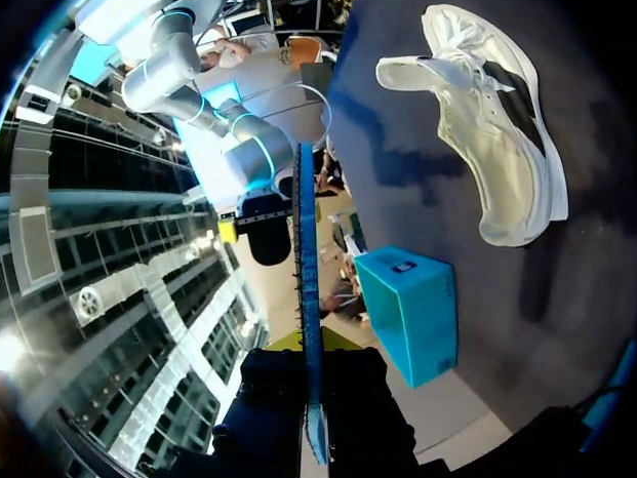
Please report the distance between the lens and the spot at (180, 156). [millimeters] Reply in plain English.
The range from the camera to the spot at (180, 156) is 5310 millimeters.
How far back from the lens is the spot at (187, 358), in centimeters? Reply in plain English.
From where the picture was taken, the spot at (187, 358) is about 322.8 centimeters away.
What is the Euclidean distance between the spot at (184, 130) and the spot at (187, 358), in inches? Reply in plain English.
Taking depth into account, the spot at (184, 130) and the spot at (187, 358) are 157.3 inches apart.
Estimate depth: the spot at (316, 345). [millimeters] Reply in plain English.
In this image, the depth of the spot at (316, 345) is roughly 74 millimeters.
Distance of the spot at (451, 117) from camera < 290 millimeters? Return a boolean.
True
